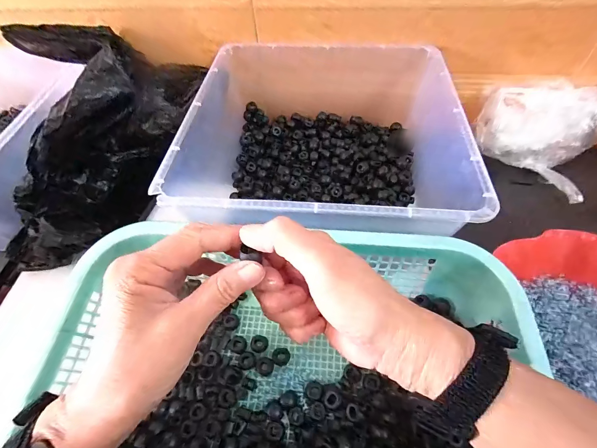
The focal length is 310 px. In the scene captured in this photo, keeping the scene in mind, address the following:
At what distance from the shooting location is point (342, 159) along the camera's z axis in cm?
44.6

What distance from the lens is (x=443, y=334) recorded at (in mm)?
165

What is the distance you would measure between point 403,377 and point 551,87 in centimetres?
46.6

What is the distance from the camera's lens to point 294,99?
483mm

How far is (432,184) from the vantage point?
14.27 inches

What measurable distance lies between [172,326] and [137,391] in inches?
1.38

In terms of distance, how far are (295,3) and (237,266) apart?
37.8 centimetres

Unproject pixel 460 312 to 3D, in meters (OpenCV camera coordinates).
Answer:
(0.159, 0.086, 0.298)

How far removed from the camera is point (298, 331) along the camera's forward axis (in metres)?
0.204

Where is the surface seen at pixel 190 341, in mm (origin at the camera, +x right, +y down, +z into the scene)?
(-60, 65, 170)

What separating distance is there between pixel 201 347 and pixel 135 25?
0.450 metres

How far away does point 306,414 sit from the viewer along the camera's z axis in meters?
0.279

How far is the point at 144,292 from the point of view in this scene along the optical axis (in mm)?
170

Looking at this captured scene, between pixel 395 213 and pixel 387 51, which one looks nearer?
pixel 395 213

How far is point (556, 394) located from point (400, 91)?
1.351 ft

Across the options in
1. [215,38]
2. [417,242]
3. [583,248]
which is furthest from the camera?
[215,38]

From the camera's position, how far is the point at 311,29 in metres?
0.420

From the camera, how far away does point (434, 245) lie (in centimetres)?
27.7

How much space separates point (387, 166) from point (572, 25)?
0.924ft

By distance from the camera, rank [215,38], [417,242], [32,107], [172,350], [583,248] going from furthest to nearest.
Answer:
[215,38], [32,107], [583,248], [417,242], [172,350]

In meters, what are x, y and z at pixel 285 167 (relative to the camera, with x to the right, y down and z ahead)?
(-0.020, -0.086, 0.463)

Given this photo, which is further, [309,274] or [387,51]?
[387,51]

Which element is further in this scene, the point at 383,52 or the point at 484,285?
the point at 383,52
